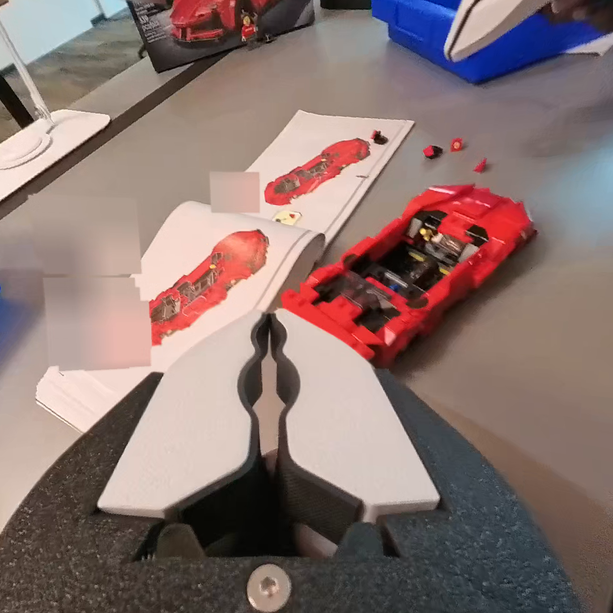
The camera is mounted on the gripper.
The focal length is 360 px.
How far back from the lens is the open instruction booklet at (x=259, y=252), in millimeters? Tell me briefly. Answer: The open instruction booklet at (x=259, y=252) is at a depth of 253 mm.
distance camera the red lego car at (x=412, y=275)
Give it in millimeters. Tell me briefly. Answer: The red lego car at (x=412, y=275) has a depth from the camera of 238 mm.
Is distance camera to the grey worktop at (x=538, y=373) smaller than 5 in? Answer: No.
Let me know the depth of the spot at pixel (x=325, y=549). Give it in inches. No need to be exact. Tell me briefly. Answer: The spot at pixel (x=325, y=549) lies at roughly 6 in from the camera.
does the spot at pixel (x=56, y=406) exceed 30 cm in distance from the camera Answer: No.
